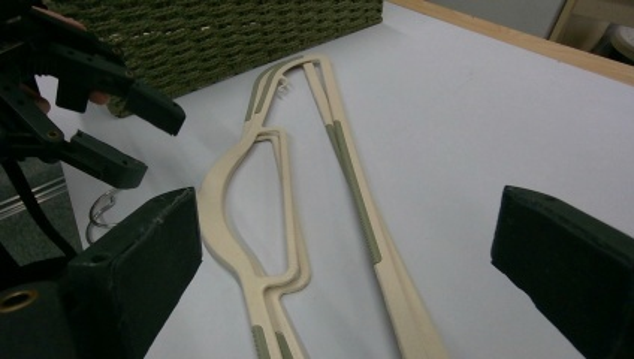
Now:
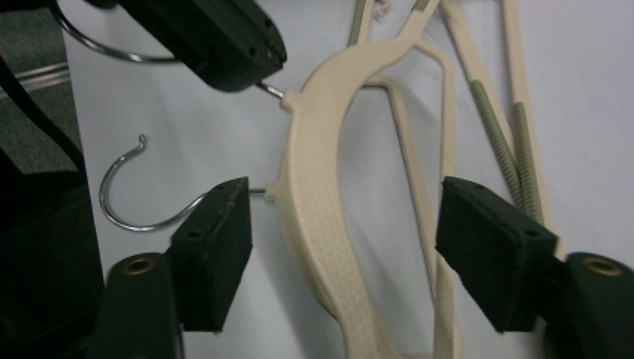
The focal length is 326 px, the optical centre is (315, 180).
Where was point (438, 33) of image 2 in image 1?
[308, 100]
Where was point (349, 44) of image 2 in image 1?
[246, 118]
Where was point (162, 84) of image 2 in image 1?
hidden
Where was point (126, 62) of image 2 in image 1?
hidden
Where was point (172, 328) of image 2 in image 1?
on the gripper
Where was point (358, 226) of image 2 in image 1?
[249, 221]
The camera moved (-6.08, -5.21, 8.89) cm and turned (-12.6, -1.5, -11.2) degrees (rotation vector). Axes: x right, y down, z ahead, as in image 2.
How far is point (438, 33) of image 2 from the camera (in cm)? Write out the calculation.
Match in image 1: (308, 100)
Lens distortion: small
Corrected for the turn = (308, 100) rotated by (12.6, 1.5, 11.2) degrees = (341, 20)
Disparity in x = 341 - 438 = -97 px
Pixels from centre = 341 - 315 = 26 px
Depth = (focal length * move right - pixels from centre * move ahead) / disparity = (326 * (-6.08) - 26 * 8.89) / (-97) = (-1982.08 - 231.14) / (-97) = -2213.22 / (-97) = 22.8 cm
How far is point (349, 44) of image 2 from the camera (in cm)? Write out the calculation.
Match in image 1: (246, 118)
Lens distortion: small
Corrected for the turn = (246, 118) rotated by (12.6, 1.5, 11.2) degrees = (272, 27)
Disparity in x = 272 - 349 = -77 px
Pixels from centre = 272 - 315 = -43 px
Depth = (focal length * move right - pixels from centre * move ahead) / disparity = (326 * (-6.08) - (-43) * 8.89) / (-77) = (-1982.08 - (-382.27)) / (-77) = -1599.81 / (-77) = 20.8 cm
